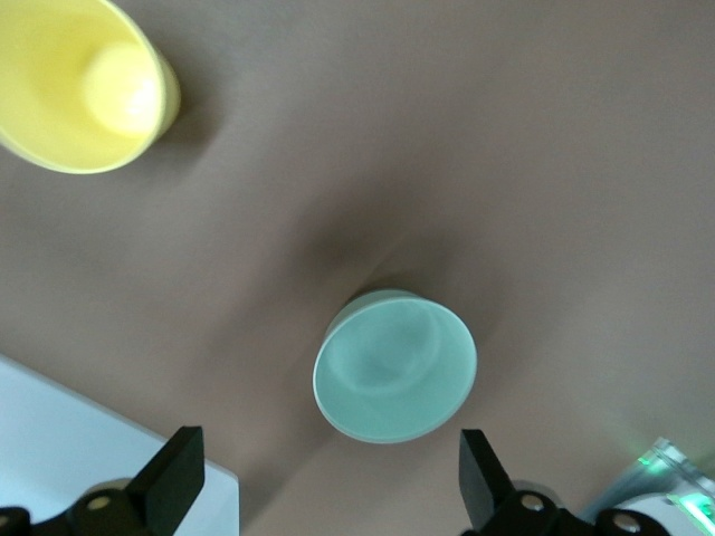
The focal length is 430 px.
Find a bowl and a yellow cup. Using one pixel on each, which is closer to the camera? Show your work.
Bowl: pixel (393, 364), depth: about 34.7 cm
Yellow cup: pixel (78, 84), depth: about 23.8 cm
Compare the depths: 23.8 < 34.7
Closer: yellow cup
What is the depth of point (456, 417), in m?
0.389
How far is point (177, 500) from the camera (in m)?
0.129
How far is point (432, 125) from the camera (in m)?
0.290
